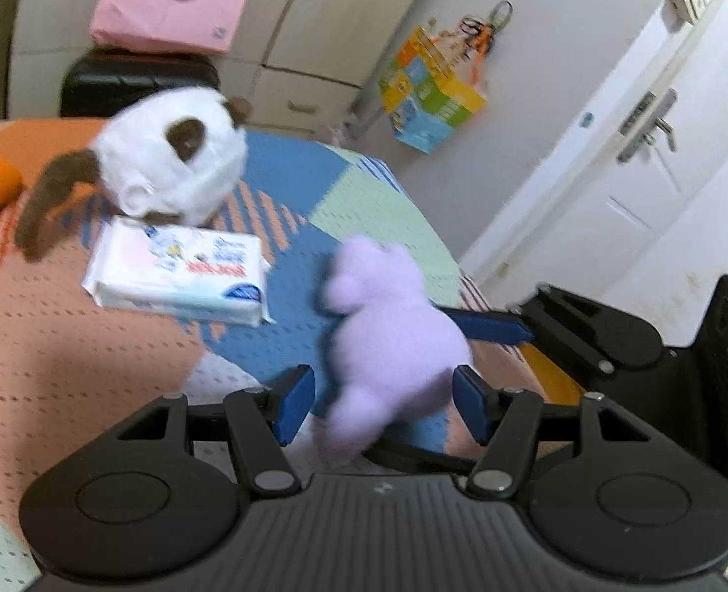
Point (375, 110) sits 102.2cm from the camera.
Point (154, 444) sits 6.4cm from the camera.
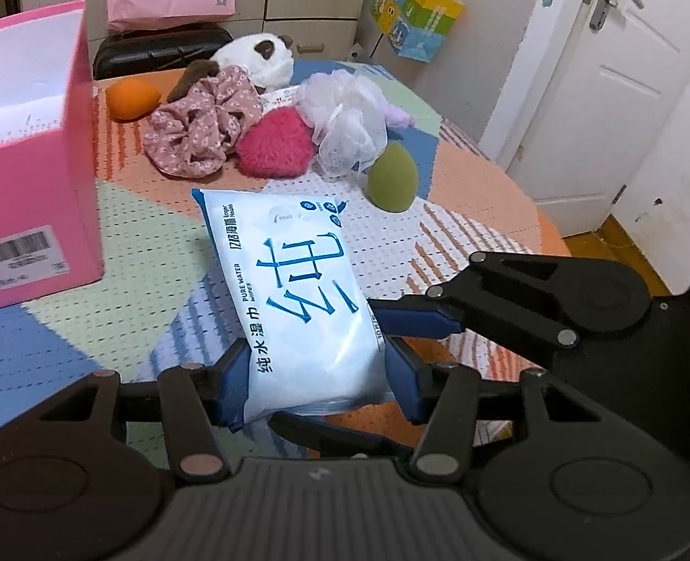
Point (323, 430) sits 14.0cm from the camera.
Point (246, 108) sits 29.4cm from the camera.
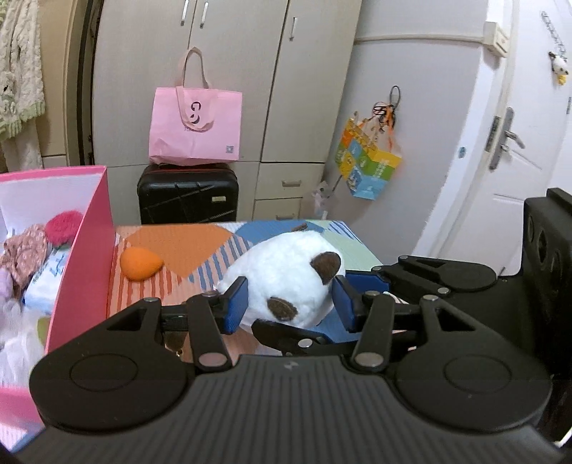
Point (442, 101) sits 66.5cm from the camera.
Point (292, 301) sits 14.6cm from the camera.
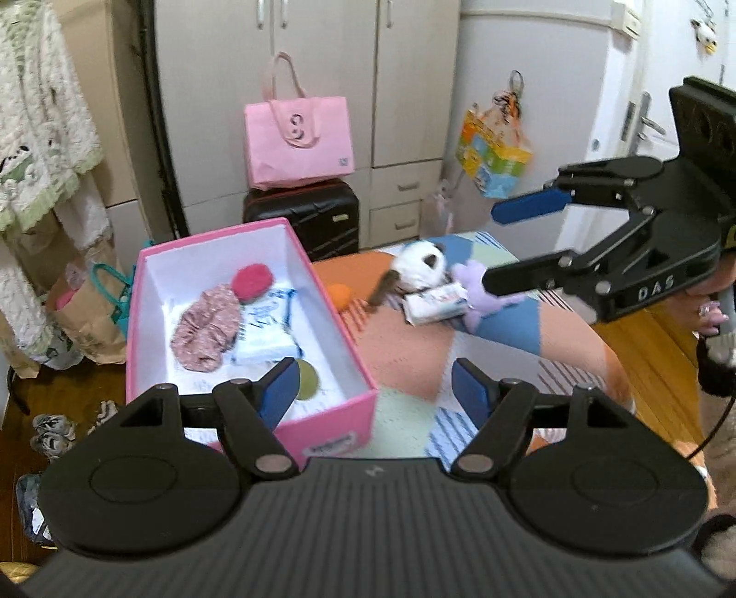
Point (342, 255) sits 112.8cm from the camera.
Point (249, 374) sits 37.2cm from the camera.
